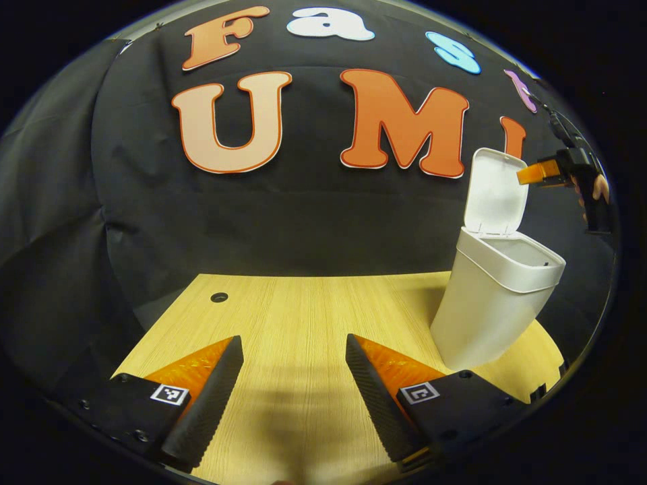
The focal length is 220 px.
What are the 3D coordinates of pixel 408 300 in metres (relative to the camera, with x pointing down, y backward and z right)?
(0.189, -0.576, 0.251)

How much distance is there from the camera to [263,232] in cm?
55.8

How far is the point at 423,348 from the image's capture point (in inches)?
16.19

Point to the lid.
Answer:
[493,191]

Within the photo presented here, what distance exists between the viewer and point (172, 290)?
0.57 m

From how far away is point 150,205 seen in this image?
1.513ft

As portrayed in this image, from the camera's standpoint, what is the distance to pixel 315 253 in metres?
0.61

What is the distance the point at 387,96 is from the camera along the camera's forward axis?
15.87 inches

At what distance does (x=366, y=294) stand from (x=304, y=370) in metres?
0.32

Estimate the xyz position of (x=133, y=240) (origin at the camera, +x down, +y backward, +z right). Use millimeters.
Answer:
(-11, -467, -568)

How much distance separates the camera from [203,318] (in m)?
0.45

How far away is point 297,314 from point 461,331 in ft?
1.26

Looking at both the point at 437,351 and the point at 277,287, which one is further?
the point at 277,287

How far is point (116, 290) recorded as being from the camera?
1.329ft

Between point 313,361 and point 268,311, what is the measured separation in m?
0.20

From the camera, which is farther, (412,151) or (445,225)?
(445,225)

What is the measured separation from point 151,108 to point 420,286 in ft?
3.30

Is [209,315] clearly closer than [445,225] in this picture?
Yes
